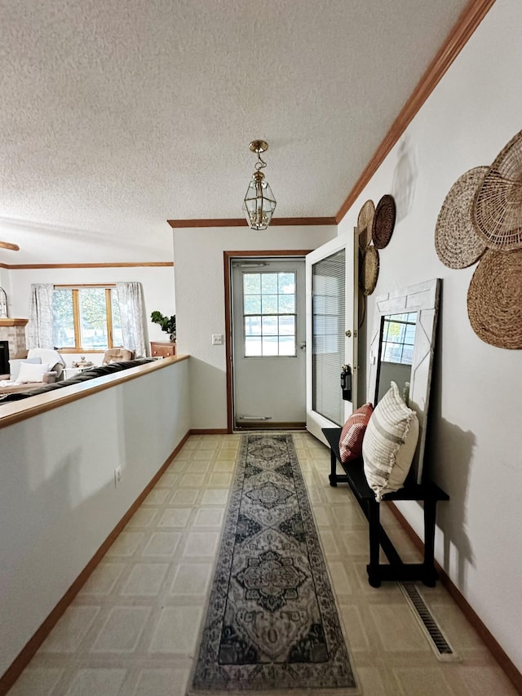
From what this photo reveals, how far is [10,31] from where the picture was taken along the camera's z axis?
44.8 inches

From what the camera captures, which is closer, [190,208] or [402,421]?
[402,421]

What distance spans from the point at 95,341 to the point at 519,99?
627 cm

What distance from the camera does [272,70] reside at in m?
1.36

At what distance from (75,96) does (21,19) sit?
1.28 ft

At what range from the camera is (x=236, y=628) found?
3.85ft

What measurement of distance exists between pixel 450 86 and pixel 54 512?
98.2 inches

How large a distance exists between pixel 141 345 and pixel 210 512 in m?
4.26

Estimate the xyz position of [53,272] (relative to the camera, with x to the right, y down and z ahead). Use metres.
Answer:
(-3.98, -1.45, 5.56)

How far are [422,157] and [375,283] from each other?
0.83 metres

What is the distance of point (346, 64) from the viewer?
1.33 m

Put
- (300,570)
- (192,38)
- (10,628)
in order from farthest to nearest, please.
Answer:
(300,570), (192,38), (10,628)

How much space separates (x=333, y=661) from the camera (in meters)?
1.05

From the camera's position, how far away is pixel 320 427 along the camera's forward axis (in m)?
2.95

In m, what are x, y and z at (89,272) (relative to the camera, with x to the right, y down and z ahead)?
(-3.30, -1.46, 5.59)

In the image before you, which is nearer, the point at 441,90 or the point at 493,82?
the point at 493,82

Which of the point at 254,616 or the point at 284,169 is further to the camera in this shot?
the point at 284,169

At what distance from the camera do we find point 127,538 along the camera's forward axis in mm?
1693

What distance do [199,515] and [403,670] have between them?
4.16 feet

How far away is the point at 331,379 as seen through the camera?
287 centimetres

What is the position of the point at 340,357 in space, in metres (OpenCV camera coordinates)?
(0.73, 0.09, 2.68)

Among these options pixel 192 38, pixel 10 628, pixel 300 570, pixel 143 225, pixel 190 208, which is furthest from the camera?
pixel 143 225

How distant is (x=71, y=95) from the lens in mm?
1471
